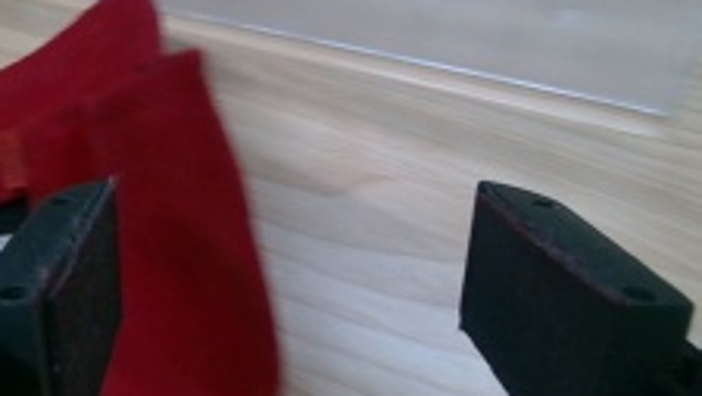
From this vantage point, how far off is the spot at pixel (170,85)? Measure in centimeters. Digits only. 20.2
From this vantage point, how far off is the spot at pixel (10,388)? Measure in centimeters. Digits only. 6.5
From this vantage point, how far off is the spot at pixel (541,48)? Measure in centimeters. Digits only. 19.8
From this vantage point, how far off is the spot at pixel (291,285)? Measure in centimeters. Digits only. 18.0
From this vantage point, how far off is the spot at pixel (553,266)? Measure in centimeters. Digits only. 8.5
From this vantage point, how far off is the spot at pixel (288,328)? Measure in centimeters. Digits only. 17.2
